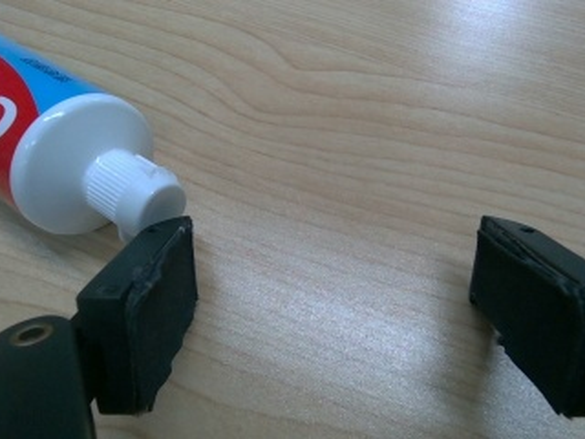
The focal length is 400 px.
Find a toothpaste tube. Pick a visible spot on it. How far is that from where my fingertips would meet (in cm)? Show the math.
Where the fingertips would meet: at (330, 242), depth ≈ 11.2 cm
Toothpaste tube: at (50, 139), depth ≈ 8.7 cm
Ahead = object depth - fingertip depth = 8.7 - 11.2 = -2.5 cm
Right of the fingertips ≈ -6.3 cm
Down from the fingertips ≈ -2.4 cm
Total distance = √(ahead² + right² + down²) = √((-2.5)² + (-6.3)² + (-2.4)²) = 7.2 cm
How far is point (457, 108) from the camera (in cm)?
14.0
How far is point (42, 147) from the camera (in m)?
0.09
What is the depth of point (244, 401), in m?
0.10
